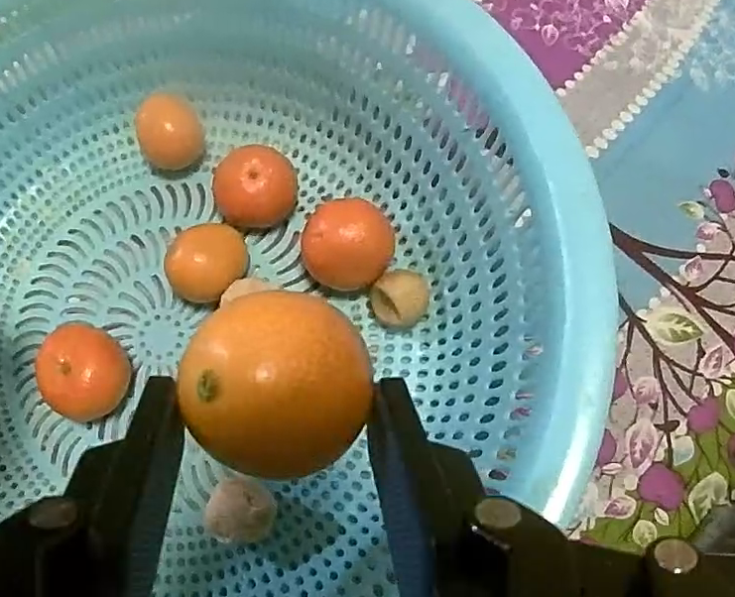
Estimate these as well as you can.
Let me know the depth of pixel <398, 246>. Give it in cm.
Pixel <398, 246> sits about 28 centimeters away.
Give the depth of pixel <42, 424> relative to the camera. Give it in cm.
About 27 centimeters from the camera.
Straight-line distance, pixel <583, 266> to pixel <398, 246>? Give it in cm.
I'd say 12 centimeters.
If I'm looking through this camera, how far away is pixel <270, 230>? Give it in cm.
About 30 centimeters from the camera.
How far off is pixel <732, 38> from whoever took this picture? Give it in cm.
Close to 32 centimeters.
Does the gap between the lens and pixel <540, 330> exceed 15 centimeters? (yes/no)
Yes
